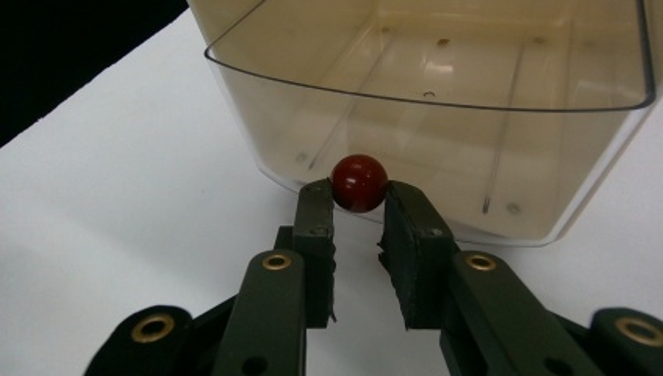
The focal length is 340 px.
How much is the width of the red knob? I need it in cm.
1.8 cm.
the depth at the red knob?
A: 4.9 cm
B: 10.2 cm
B
